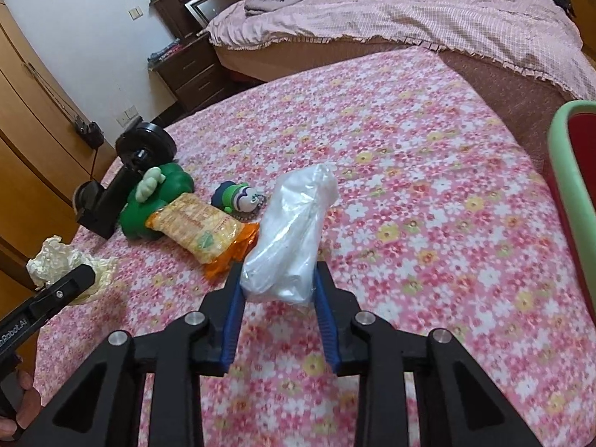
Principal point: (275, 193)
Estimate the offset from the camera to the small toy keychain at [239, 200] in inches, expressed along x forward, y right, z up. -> (7.6, -1.1, 0.1)
